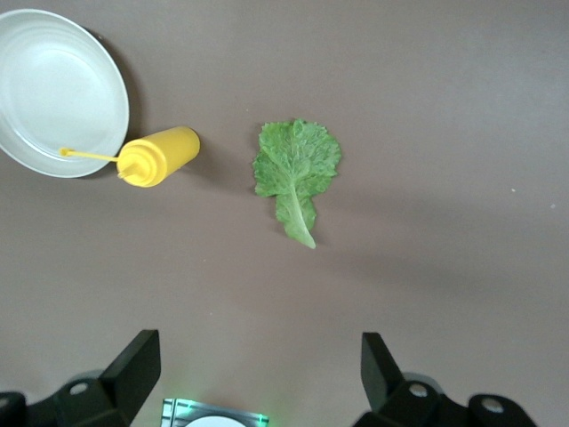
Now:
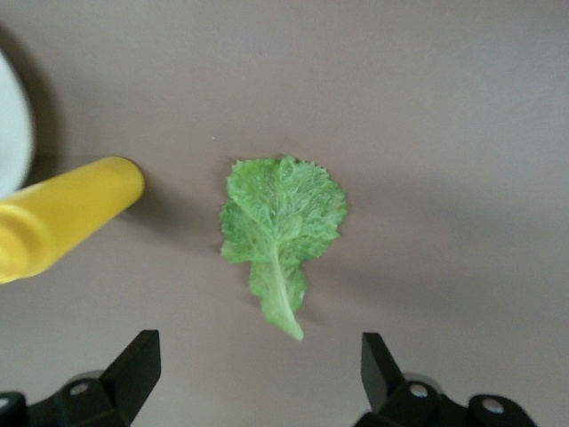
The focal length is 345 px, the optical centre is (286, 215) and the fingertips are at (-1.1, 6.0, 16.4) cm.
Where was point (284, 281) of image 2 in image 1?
[300, 208]
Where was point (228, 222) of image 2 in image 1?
[258, 169]
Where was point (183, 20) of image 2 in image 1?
[226, 32]
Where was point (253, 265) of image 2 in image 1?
[278, 197]
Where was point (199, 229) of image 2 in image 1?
[239, 176]
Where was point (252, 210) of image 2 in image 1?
[276, 156]
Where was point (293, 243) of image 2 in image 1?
[305, 182]
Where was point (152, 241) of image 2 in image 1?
[205, 187]
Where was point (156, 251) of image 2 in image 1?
[207, 194]
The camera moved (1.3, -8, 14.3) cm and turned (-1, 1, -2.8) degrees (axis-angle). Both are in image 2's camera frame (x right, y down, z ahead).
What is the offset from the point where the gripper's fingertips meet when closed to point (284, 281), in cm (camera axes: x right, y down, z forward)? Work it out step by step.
Same point in image 1: (300, 208)
Lens distortion: small
Without the rotation = (300, 208) rotated by (1, -1, 2.8) degrees = (294, 203)
Shift in y = 203 - 281 = -78 px
Pixels from centre = 203 - 215 = -12 px
Depth = (focal length · move down - pixels from centre · move ahead) / shift = (345 · (-8) - (-12) · 14.3) / (-78) = (-2760 - (-171.6)) / (-78) = -2588.4 / (-78) = 33.2 cm
Right of the camera = (x - centre x) · depth / focal length = (284 - 286) · 33.2 / 345 = -0.2 cm
Down from the camera = (y - centre y) · depth / focal length = (281 - 215) · 33.2 / 345 = 6.4 cm
From the fingertips = (right, down, depth) - fingertips = (-0.2, 6.4, 33.2) - (-1.1, 6.0, 16.4) = (0.9, 0.4, 16.8) cm
If I closed now, would that point be between the fingertips? no
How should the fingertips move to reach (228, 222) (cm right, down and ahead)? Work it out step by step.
Same point in image 1: (258, 169)
Lens distortion: small
Without the rotation = (258, 169) rotated by (1, -1, 2.8) degrees = (254, 161)
Shift in y = 161 - 222 = -61 px
Pixels from centre = 161 - 215 = -54 px
Depth = (focal length · move down - pixels from centre · move ahead) / shift = (345 · (-8) - (-54) · 14.3) / (-61) = (-2760 - (-772.2)) / (-61) = -1987.8 / (-61) = 32.6 cm
Right of the camera = (x - centre x) · depth / focal length = (228 - 286) · 32.6 / 345 = -5.5 cm
Down from the camera = (y - centre y) · depth / focal length = (222 - 215) · 32.6 / 345 = 0.7 cm
From the fingertips = (right, down, depth) - fingertips = (-5.5, 0.7, 32.6) - (-1.1, 6.0, 16.4) = (-4.4, -5.3, 16.2) cm
If I closed now, would that point be between the fingertips? no
